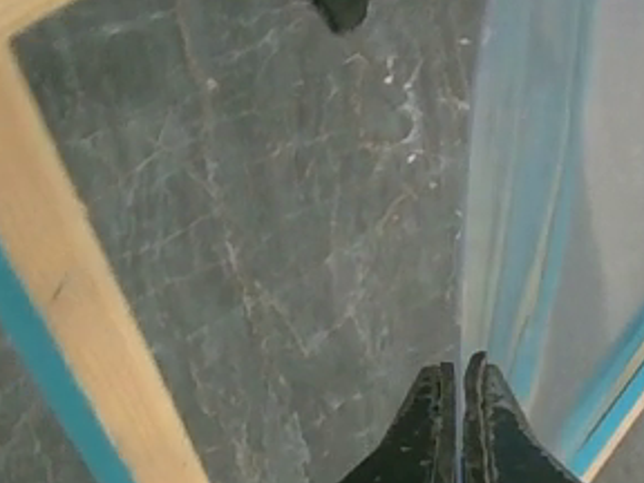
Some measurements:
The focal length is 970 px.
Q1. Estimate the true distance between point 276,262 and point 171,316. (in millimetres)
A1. It comes to 42 mm.

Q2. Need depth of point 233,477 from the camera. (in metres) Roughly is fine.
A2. It's roughly 0.33 m from the lens.

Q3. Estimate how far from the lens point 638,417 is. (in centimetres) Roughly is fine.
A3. It's 49 cm away.

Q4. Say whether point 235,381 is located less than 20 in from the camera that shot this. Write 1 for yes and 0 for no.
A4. 1

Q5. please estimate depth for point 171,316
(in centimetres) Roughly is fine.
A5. Point 171,316 sits about 31 cm away.

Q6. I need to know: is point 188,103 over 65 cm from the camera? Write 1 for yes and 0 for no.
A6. 0

